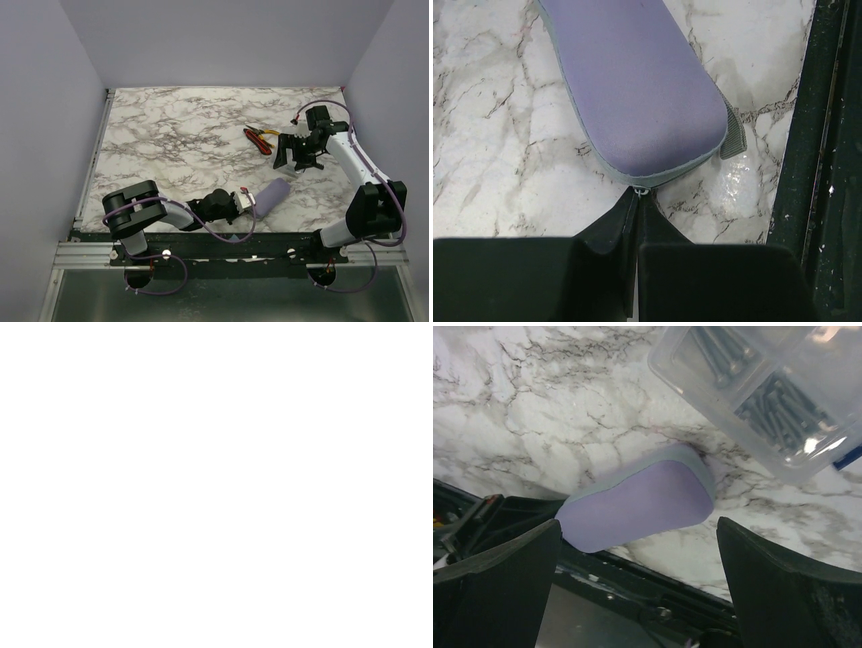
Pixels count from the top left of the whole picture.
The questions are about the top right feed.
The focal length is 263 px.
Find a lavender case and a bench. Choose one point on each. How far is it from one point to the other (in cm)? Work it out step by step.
Lavender case: pixel (634, 87), depth ≈ 11.7 cm
Bench: pixel (487, 154), depth ≈ 17.2 cm
Gap across the image ≈ 10.5 cm
Depth gap = 17.2 - 11.7 = 5.5 cm
Distance = √(gap across the image² + depth gap²) = √(10.5² + 5.5²) = 11.9 cm
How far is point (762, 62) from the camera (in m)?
0.18
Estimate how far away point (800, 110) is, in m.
0.17
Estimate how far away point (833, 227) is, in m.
0.16
